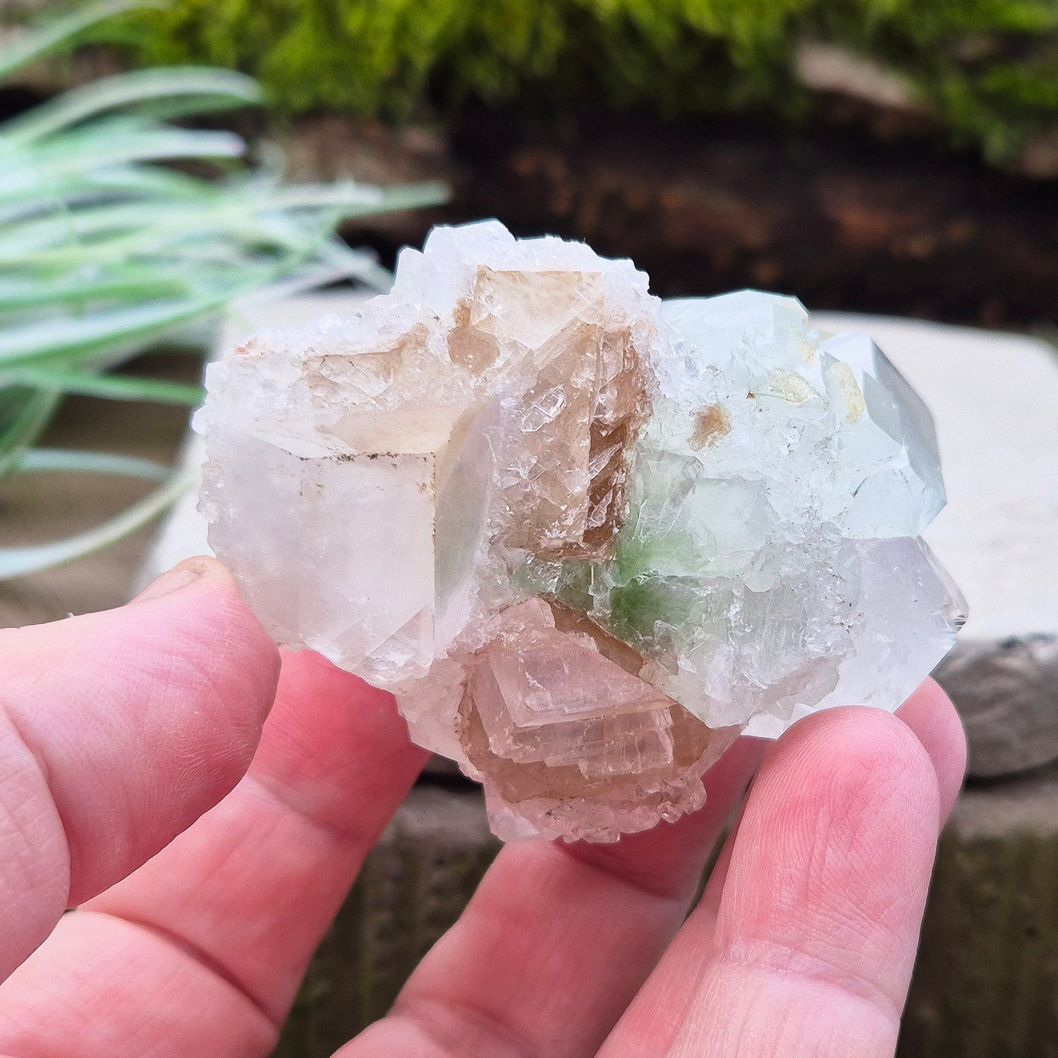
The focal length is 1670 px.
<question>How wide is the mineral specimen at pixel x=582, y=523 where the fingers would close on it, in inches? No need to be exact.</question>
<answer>3</answer>
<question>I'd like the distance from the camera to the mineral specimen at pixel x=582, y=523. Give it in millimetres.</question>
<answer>147</answer>
